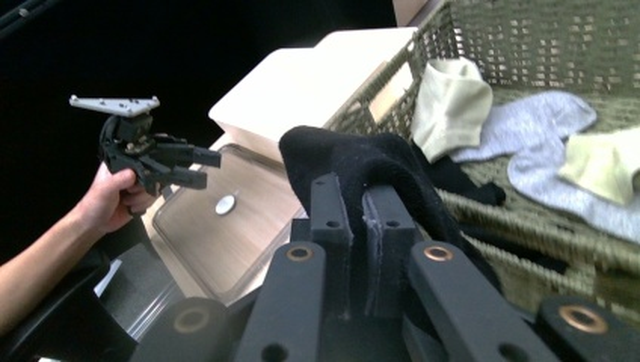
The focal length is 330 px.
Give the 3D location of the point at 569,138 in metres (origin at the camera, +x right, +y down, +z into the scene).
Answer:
(0.233, -0.039, 0.303)

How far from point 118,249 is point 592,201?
1.584 meters

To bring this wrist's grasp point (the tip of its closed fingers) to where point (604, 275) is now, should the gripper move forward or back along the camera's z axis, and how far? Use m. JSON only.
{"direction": "forward", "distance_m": 0.048}

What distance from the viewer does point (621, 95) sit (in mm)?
325

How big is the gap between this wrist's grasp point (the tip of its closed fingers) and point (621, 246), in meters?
0.258

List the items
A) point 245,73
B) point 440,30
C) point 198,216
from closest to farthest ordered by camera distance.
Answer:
1. point 440,30
2. point 198,216
3. point 245,73

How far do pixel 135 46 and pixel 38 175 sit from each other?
22.02 inches

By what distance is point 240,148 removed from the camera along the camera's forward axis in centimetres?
61.2

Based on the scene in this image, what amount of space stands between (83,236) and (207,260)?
16.4cm

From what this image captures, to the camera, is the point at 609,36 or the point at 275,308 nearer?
the point at 275,308

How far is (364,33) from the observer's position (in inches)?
27.30

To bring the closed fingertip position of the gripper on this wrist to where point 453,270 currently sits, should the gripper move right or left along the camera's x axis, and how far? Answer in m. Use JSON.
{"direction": "right", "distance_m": 0.018}

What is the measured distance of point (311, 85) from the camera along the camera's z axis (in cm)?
56.8

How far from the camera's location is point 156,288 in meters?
1.444

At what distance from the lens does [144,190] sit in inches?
17.05

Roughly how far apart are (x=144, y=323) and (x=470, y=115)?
4.867 feet

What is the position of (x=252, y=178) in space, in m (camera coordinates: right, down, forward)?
(-0.107, -0.002, 0.529)

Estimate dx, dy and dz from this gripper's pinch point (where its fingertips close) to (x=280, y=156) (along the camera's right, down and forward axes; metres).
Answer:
(-0.067, -0.042, 0.378)

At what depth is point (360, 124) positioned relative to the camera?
0.346 meters

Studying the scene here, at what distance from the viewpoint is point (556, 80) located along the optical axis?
1.186 ft

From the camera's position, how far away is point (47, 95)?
3.489ft

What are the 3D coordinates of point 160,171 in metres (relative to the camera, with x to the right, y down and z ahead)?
(-0.189, -0.010, 0.389)

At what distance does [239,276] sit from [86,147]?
42.95 inches

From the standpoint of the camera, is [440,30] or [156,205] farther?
[156,205]

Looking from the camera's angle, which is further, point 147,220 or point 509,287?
point 147,220

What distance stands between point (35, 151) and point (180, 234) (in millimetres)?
938

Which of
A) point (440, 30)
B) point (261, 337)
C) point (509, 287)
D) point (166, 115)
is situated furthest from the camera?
point (166, 115)
